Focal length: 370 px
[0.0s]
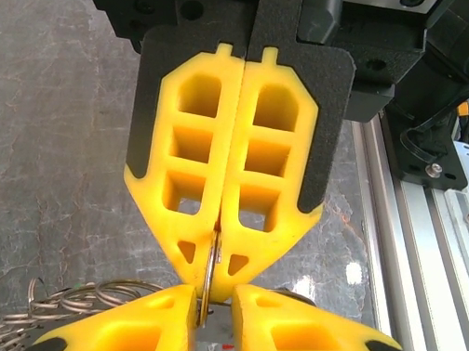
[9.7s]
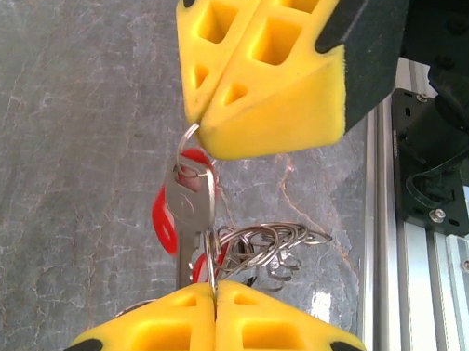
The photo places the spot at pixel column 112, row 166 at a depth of 12.9 inches.
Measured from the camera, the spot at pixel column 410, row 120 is 17.6 inches away.
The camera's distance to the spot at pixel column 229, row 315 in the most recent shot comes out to 2.9 inches.
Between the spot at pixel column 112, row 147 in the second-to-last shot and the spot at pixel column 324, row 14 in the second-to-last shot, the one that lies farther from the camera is the spot at pixel column 112, row 147 in the second-to-last shot.
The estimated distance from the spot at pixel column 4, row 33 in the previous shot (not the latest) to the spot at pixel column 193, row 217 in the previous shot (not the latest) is 14.1 inches.
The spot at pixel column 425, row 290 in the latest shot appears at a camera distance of 12.8 inches.
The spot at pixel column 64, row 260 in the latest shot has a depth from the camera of 10.6 inches.
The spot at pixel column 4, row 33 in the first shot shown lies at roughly 13.2 inches from the camera.
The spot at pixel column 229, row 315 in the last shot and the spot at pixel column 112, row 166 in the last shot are 11.0 inches apart.
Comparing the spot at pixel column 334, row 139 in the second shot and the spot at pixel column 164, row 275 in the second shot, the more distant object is the spot at pixel column 164, row 275 in the second shot.
